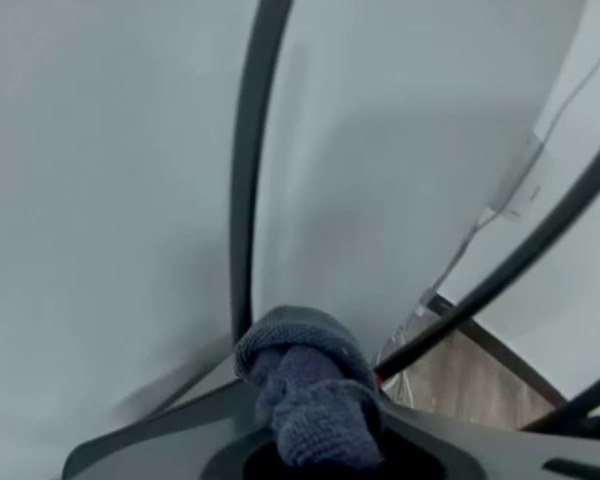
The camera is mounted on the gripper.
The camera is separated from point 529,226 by 525 millimetres.
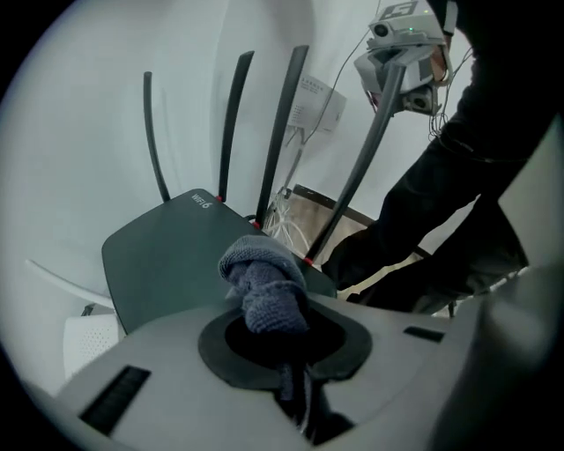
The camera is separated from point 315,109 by 403 millimetres.
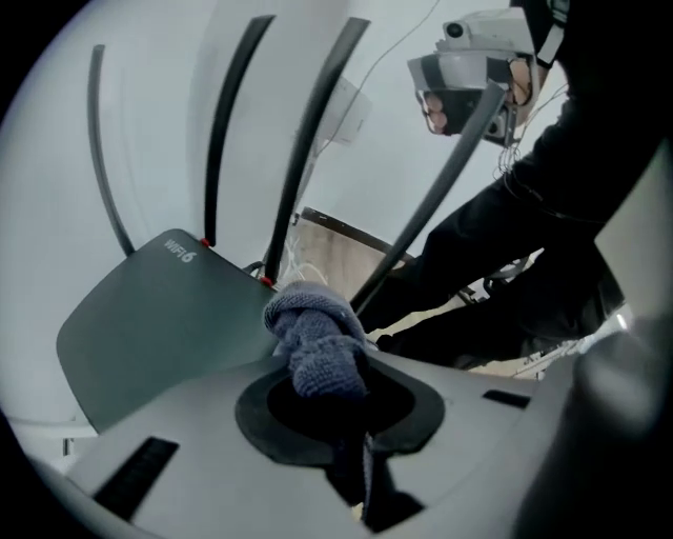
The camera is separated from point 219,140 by 80 millimetres.
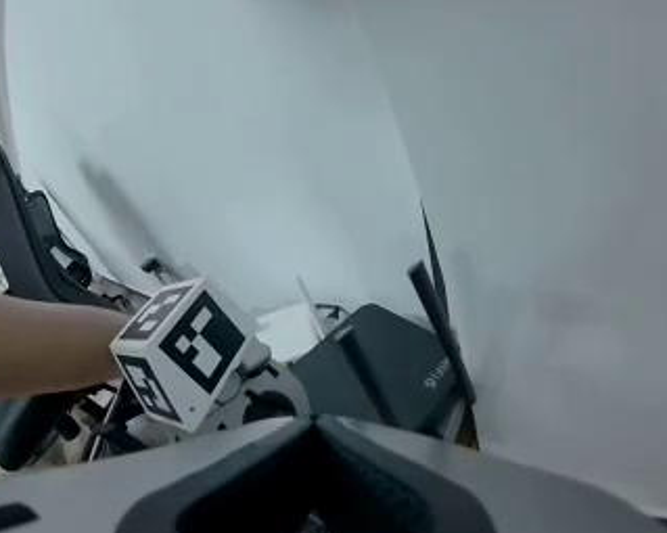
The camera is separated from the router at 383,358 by 348 millimetres.
